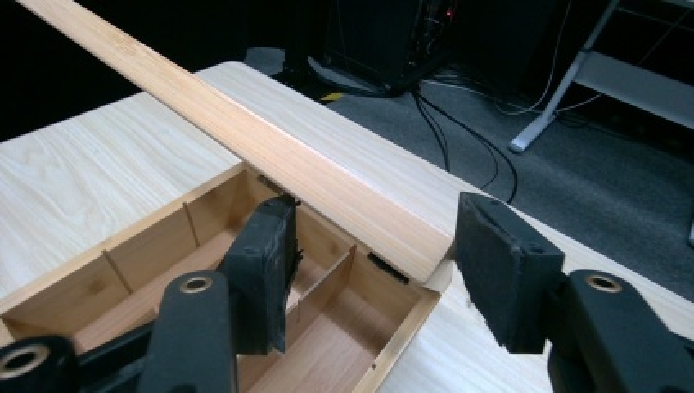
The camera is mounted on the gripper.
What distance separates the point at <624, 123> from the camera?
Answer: 178.5 cm
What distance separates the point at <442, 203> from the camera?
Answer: 45.2 cm
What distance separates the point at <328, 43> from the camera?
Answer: 171.7 cm
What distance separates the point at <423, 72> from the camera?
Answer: 177.2 cm
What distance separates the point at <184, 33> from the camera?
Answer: 124.1 cm
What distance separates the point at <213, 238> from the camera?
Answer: 36.3 cm
